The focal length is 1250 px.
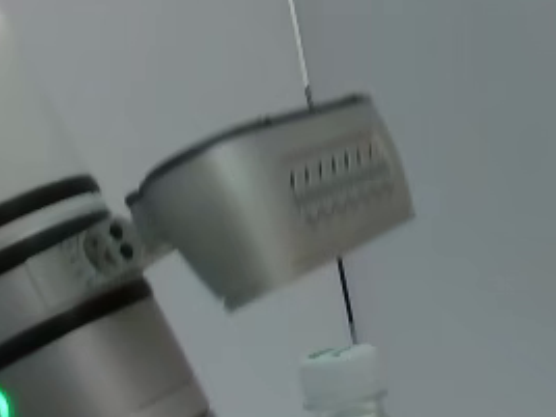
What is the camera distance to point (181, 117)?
100.1 cm

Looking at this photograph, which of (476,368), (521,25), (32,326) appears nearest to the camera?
(32,326)

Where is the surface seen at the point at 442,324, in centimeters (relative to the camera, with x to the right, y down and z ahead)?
(12.4, 8.8, 93.9)

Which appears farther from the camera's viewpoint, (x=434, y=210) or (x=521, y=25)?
(x=434, y=210)

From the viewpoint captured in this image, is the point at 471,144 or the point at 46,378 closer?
the point at 46,378

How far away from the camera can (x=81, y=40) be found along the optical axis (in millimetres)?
970

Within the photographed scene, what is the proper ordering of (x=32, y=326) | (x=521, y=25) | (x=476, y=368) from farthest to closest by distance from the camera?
(x=476, y=368) → (x=521, y=25) → (x=32, y=326)

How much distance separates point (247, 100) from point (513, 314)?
0.296 meters

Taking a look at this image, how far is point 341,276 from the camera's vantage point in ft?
3.463

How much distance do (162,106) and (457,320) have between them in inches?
11.25

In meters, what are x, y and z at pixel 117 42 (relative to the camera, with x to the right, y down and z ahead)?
(-0.124, -0.129, 0.982)

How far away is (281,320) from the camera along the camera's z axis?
1.033 m

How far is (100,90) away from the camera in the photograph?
976mm

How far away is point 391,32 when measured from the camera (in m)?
0.925

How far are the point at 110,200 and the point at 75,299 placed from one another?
0.603 metres

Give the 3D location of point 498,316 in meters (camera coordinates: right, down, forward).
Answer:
(0.155, 0.076, 0.877)

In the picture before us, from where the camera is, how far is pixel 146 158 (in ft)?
3.245

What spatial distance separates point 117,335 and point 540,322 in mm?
508

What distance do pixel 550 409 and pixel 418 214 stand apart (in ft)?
0.595

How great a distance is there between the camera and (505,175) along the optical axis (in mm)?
839

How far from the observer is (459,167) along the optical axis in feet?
2.893

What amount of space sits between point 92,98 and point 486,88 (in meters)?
0.312

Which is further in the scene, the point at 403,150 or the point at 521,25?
the point at 403,150
